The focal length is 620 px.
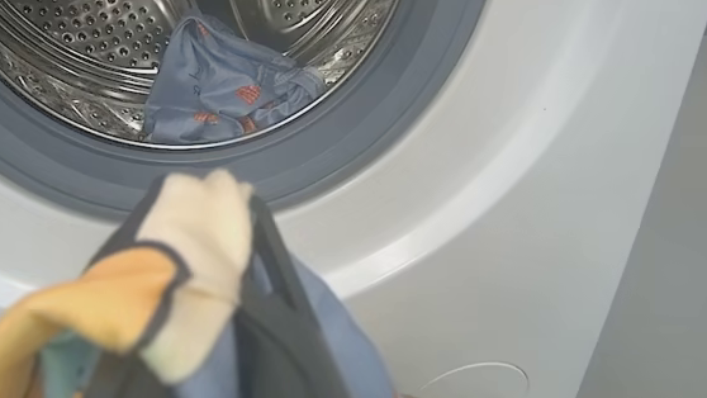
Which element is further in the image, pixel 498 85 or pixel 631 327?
pixel 631 327

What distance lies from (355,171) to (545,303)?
19.3cm

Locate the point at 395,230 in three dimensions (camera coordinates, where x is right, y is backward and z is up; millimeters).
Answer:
(26, -442, -20)

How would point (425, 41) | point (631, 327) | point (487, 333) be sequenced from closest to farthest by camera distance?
point (425, 41), point (487, 333), point (631, 327)

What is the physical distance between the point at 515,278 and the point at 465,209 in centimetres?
7.8

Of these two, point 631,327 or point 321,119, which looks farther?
point 631,327

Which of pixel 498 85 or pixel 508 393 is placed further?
pixel 508 393

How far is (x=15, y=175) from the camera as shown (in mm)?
339

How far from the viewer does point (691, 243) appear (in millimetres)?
839

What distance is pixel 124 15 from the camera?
626 mm

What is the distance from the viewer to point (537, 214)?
0.449 meters

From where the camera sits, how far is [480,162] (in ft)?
1.395

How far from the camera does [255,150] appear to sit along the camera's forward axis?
428mm

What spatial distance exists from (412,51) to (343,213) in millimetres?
117

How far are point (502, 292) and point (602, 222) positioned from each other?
0.083m

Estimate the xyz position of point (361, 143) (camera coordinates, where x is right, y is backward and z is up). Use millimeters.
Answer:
(4, -394, 34)

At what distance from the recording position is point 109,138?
422 millimetres

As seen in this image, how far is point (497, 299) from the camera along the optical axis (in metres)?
0.491

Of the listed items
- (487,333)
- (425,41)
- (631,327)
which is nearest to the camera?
(425,41)

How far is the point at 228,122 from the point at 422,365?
0.777ft

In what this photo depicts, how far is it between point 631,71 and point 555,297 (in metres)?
0.185

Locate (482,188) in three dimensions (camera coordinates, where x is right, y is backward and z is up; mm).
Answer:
(80, -431, 8)

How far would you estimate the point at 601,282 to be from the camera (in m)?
0.512
